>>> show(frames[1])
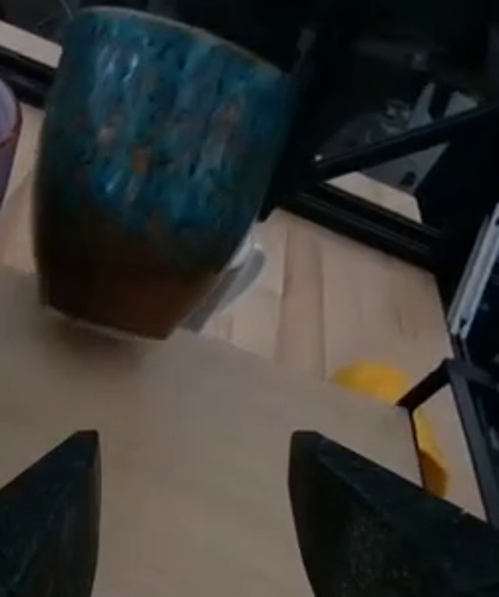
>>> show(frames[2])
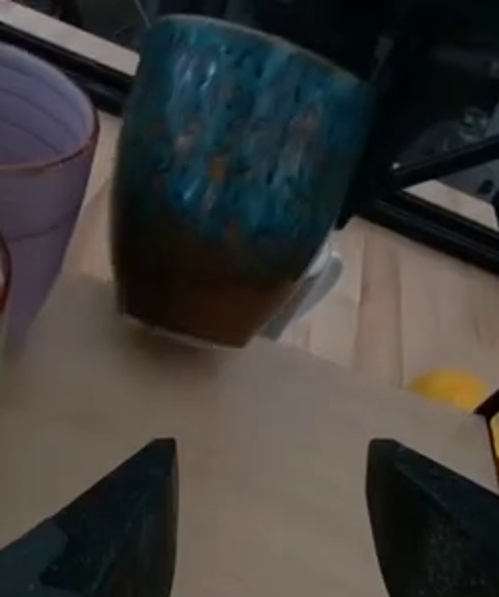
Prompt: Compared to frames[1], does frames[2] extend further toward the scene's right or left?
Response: Left

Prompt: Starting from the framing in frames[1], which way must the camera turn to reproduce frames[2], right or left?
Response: Left

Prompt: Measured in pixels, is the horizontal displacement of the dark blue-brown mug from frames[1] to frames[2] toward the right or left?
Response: Right

